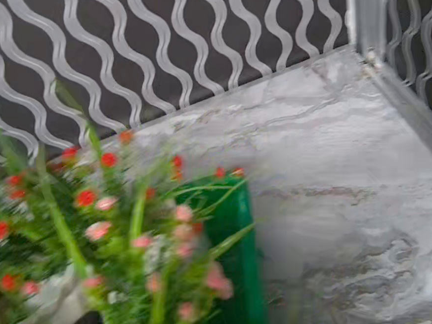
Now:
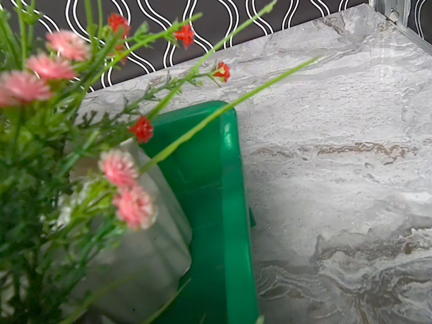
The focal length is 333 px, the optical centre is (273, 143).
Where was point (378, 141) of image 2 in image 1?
[348, 185]
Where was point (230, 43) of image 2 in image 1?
[234, 86]
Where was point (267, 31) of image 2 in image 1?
[264, 74]
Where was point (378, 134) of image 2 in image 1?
[349, 180]
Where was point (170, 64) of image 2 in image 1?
[186, 105]
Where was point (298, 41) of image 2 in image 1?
[291, 88]
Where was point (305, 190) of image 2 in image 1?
[296, 226]
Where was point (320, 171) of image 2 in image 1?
[307, 210]
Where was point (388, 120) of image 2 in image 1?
[357, 166]
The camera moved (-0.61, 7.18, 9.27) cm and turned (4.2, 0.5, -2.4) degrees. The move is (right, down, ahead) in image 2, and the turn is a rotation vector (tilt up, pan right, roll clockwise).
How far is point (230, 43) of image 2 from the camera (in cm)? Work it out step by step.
Match in image 1: (234, 86)
Lens distortion: small, but non-square pixels can throw off triangulation
Depth ≈ 43.8 cm
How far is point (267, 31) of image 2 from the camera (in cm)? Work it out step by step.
Match in image 1: (264, 74)
Lens distortion: small, but non-square pixels can throw off triangulation
Depth ≈ 44.0 cm
